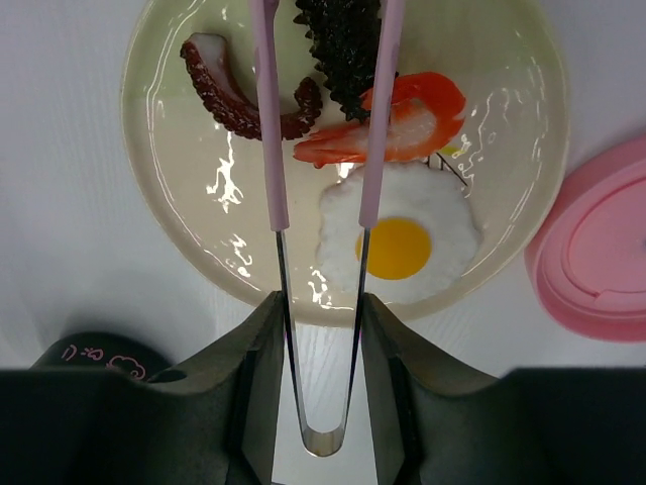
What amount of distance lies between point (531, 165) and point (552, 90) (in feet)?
0.113

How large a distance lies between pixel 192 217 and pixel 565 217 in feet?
0.656

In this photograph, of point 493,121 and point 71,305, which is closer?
point 493,121

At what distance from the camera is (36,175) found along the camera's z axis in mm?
227

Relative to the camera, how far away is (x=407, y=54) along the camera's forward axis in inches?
6.35

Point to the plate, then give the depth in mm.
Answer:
[182, 212], 224 mm

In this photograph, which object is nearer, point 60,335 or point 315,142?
point 315,142

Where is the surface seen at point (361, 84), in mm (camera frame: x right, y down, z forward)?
(13, -63, 152)

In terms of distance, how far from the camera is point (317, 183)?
0.202 metres

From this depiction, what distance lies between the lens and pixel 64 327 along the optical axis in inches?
12.29

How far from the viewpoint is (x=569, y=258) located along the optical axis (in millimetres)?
216

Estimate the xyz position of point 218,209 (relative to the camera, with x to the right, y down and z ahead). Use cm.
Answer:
(-6.0, -2.1, 22.0)

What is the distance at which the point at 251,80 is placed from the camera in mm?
174

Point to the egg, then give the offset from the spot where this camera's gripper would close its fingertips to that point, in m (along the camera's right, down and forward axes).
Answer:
(404, 237), offset (0.042, -0.024, 0.059)

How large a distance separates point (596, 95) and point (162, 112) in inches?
7.76

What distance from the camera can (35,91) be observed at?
0.196 m

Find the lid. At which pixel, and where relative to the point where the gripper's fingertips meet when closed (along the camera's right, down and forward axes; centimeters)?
(601, 253), offset (15.0, -1.6, 6.3)

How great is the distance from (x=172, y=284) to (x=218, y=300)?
33mm

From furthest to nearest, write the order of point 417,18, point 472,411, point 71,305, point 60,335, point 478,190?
point 60,335
point 71,305
point 478,190
point 417,18
point 472,411

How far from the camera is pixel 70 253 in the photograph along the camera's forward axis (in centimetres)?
26.2
